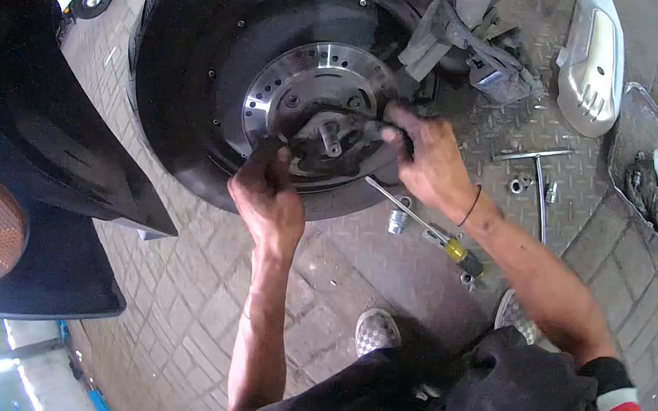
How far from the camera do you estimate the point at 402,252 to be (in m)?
0.512

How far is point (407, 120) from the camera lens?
258 millimetres

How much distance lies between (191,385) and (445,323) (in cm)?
106.1

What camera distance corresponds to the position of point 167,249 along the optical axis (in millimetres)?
804

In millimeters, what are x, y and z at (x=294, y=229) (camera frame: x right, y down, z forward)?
(-35, 25, 270)

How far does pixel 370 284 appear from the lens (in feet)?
1.786

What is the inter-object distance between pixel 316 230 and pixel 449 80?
0.403 metres

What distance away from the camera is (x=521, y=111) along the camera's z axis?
1.332 feet

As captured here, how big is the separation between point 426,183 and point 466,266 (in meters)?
0.280

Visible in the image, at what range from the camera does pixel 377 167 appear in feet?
1.409

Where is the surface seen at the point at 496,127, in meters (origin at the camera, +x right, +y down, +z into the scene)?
(0.326, -0.151, 0.432)

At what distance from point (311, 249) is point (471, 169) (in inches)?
14.88

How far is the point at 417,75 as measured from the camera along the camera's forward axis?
0.814 feet

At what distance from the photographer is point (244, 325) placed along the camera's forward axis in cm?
28.6

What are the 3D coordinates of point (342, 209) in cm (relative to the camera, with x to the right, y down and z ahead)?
(2.3, 0.7, 46.0)

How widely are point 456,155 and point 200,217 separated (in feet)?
2.306

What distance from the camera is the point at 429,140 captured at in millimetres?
247

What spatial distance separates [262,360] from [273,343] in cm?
2.7
